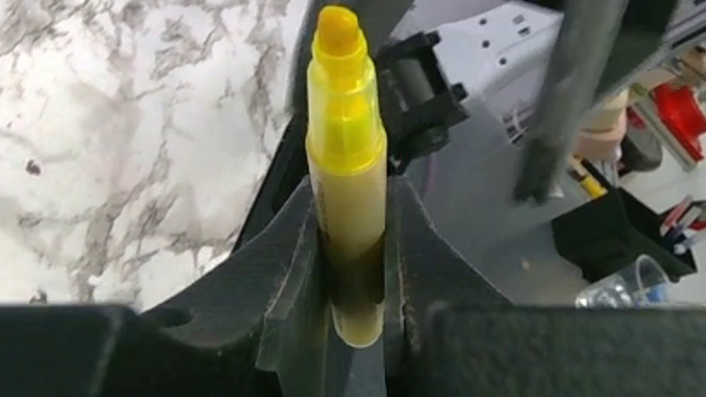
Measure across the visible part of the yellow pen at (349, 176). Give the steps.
Actual span: about 1.0 cm
Opposite edges: (311, 176), (385, 176)
Span in the image = 385 - 311 = 74 px
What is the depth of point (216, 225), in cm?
48.5
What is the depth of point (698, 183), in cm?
286.7
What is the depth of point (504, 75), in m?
0.50
